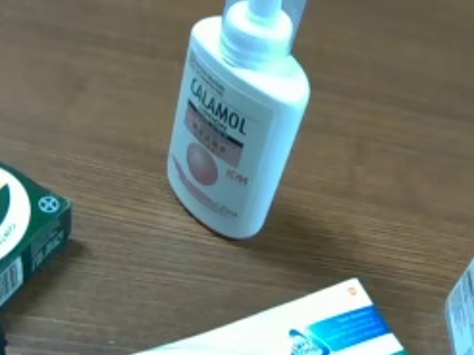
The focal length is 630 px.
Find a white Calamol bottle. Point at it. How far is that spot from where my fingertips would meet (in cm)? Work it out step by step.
Where the fingertips would meet: pixel (310, 353), depth: about 9.5 cm
White Calamol bottle: pixel (245, 91), depth: about 24.9 cm
Ahead = object depth - fingertip depth = 24.9 - 9.5 = 15.4 cm
Right of the fingertips: about -2.7 cm
Down from the fingertips: about -5.0 cm
Straight-line distance = sqrt(ahead^2 + right^2 + down^2) = sqrt(15.4^2 + (-2.7)^2 + (-5.0)^2) = 16.4 cm
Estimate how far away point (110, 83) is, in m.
0.367
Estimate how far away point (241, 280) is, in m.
0.290
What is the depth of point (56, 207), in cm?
25.8
